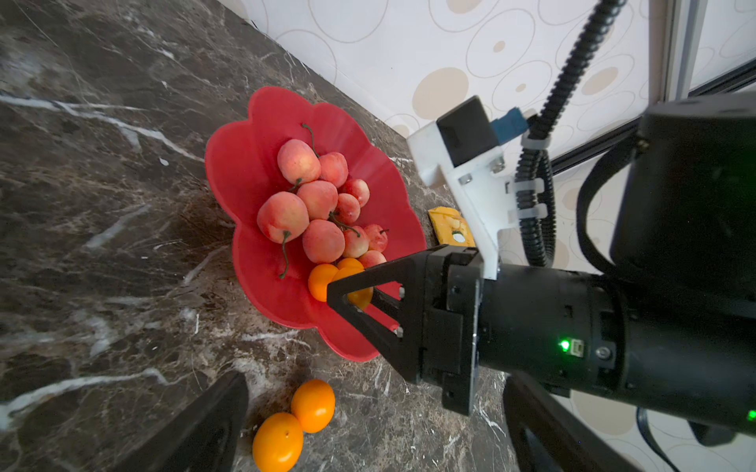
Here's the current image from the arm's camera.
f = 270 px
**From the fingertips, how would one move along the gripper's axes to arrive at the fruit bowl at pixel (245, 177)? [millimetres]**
left 107 millimetres, up 28 millimetres, forward 155 millimetres

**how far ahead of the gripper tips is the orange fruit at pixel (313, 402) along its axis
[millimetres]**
~62 millimetres

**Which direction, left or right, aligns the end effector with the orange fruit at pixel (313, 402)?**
left

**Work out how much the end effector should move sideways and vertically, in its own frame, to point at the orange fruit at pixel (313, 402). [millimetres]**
left 45 millimetres, down 106 millimetres

